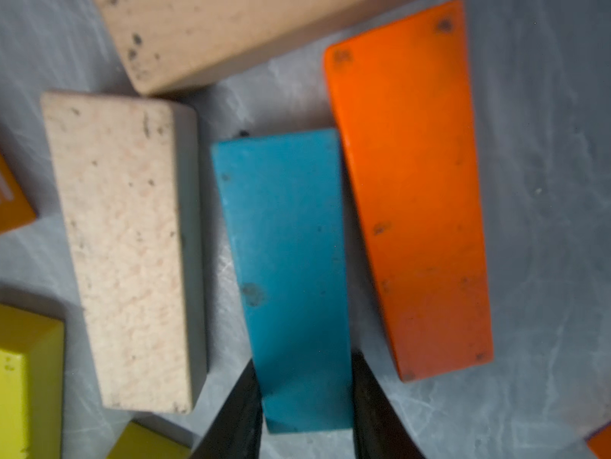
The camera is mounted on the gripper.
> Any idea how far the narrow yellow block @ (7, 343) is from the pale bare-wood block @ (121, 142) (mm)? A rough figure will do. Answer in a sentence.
The vector from the narrow yellow block @ (7, 343) to the pale bare-wood block @ (121, 142) has a length of 75 mm.
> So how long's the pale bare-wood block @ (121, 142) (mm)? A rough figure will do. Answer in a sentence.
Physically, the pale bare-wood block @ (121, 142) is about 91 mm in length.
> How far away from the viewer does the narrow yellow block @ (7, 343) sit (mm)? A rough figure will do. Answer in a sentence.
As far as I can tell, the narrow yellow block @ (7, 343) is 80 mm from the camera.
